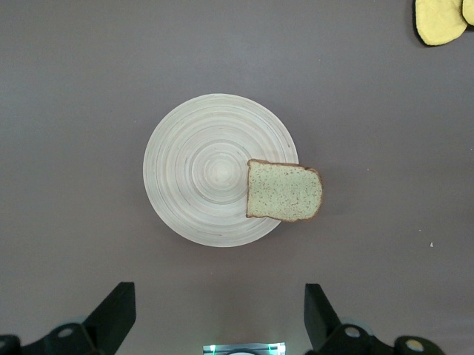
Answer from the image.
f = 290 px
**Question:** Measured from the camera, what are the coordinates of the bread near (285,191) along x right, y down, z forward? Please use centimetres.
**Answer:** (8.6, 2.1, 53.3)

